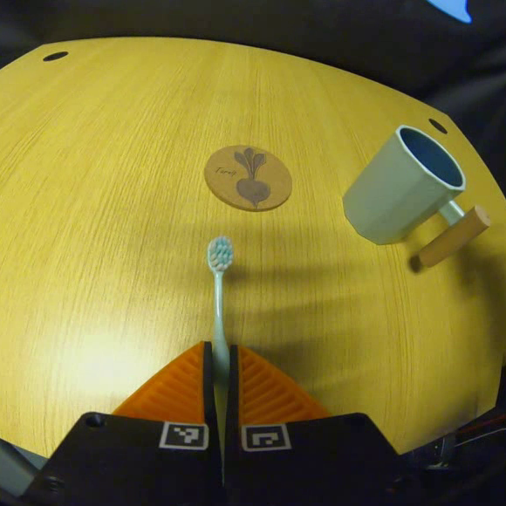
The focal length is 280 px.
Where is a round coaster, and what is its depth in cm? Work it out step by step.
Location: (246, 172)
Edge pixels: (207, 164), (290, 192)
Size in pixels = sqrt((290 - 207)**2 + (192 - 164)**2) = 88 px
Actual size ~ 7.9 cm
Distance = focal length * actual size / size in pixels = 280 * 7.9 / 88 = 25.1 cm
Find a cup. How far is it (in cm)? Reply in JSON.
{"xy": [409, 185], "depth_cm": 16.7}
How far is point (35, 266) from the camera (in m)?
0.166
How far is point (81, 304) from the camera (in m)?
0.160
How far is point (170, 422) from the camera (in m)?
0.067
